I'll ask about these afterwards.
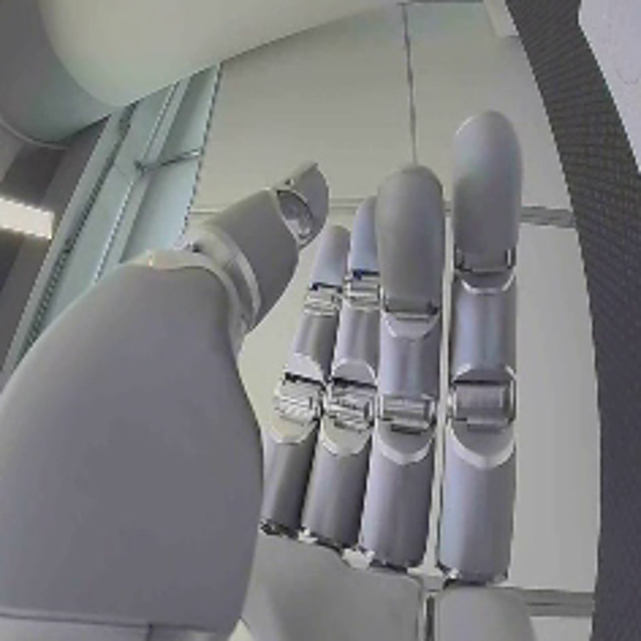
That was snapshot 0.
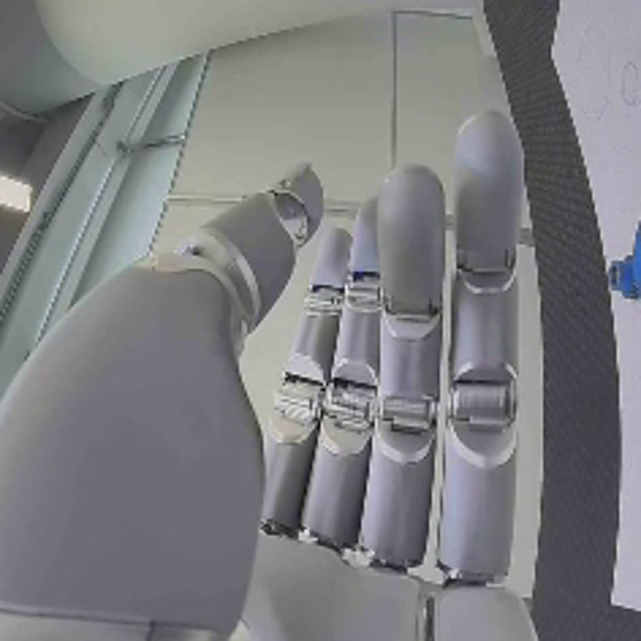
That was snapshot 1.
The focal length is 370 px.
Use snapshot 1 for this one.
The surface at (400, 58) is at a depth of 1.57 m.
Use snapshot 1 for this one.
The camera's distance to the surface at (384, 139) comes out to 1.44 m.
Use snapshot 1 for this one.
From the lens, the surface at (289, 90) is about 1.65 m away.
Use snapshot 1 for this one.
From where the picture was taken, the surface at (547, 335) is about 0.32 m away.
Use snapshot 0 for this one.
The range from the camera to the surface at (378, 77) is 1.55 m.
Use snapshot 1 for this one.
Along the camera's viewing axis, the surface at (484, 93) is 1.42 m out.
